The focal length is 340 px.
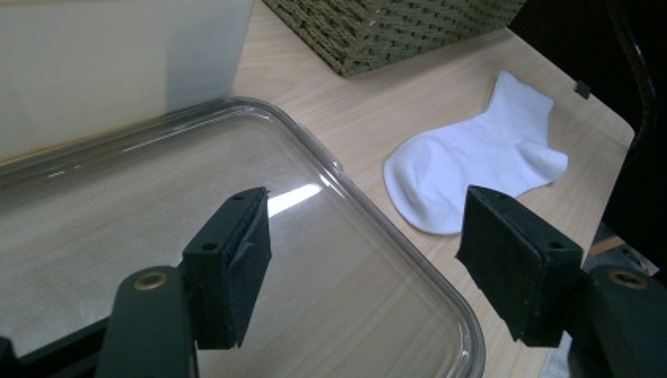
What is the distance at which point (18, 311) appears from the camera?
12.0 centimetres

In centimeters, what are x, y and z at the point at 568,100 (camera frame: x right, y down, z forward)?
(29.8, -11.4, 43.1)

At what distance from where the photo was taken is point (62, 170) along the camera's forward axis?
0.153 metres

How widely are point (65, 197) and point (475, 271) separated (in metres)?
0.166

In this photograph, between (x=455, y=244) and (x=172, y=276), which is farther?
(x=455, y=244)

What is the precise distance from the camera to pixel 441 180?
24.7cm

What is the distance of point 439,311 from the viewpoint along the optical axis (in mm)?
182

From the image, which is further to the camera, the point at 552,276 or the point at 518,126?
the point at 518,126

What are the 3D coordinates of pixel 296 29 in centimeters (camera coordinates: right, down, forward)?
(-3.2, -13.5, 28.6)

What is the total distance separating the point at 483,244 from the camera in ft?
0.290

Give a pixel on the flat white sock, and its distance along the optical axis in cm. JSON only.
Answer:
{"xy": [480, 169], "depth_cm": 27.2}

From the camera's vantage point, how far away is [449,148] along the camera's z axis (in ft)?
0.890

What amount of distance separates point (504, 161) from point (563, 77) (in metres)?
0.282

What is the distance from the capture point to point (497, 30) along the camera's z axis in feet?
1.584

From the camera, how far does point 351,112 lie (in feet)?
0.839

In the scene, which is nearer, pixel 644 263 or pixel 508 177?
pixel 508 177

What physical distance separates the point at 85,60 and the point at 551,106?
42.3 cm

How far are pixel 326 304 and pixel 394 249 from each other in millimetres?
54
